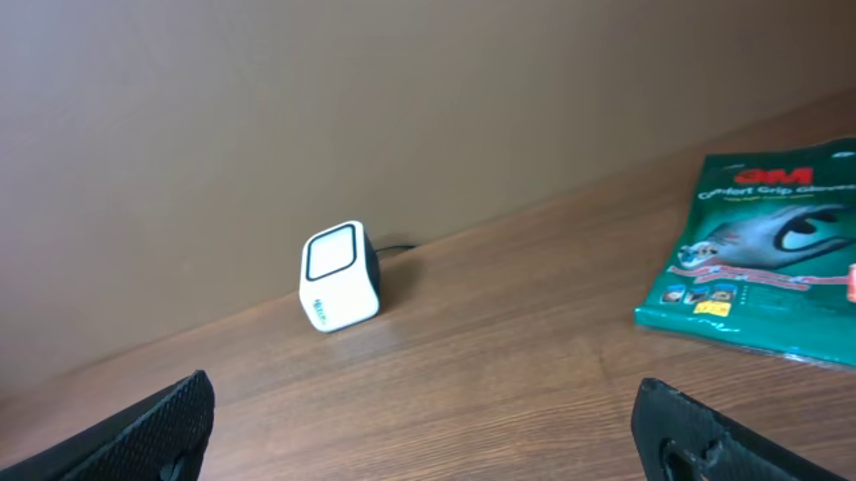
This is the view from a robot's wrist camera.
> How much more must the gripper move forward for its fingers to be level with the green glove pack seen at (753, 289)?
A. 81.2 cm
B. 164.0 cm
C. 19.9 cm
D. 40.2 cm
C
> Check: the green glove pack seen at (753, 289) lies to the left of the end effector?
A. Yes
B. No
B
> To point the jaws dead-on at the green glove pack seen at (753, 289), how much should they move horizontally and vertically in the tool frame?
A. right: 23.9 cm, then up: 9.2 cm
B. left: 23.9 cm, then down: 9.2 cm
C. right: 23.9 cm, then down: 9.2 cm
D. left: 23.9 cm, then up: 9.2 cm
C
